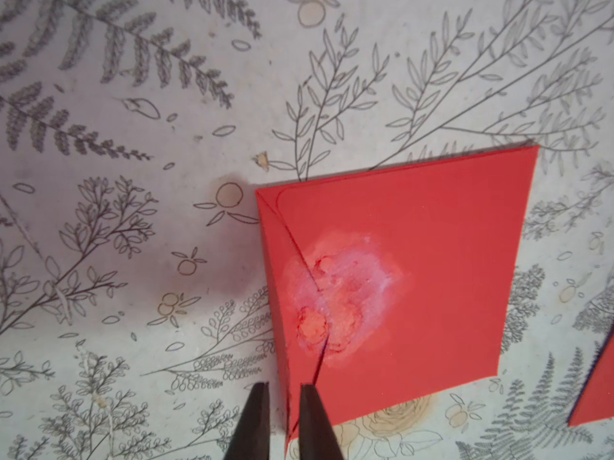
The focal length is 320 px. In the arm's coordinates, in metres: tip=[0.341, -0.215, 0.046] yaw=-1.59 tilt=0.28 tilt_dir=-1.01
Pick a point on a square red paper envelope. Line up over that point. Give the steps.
Square red paper envelope: pixel (392, 247)
Where the gripper would land: (276, 333)
Gap right in the picture ≈ 0.044 m
Gap up in the picture ≈ 0.029 m
Picture right, in the arm's axes = (cos(yaw), sin(yaw)) = (cos(-1.59), sin(-1.59)) = (-0.019, -1.000)
Picture up, in the arm's axes = (-sin(yaw), cos(yaw)) = (1.000, -0.019)
Move = gap right * picture right + gap up * picture up = 0.044 * (-0.019, -1.000) + 0.029 * (1.000, -0.019) = (0.028, -0.045) m
New position = tip + move = (0.341, -0.215) + (0.028, -0.045) = (0.369, -0.260) m
Distance to move = sqrt(0.028^2 + (-0.045)^2) = 0.053 m
Lined up before moving (within 0.02 m)? 0.053 >= 0.02, so no
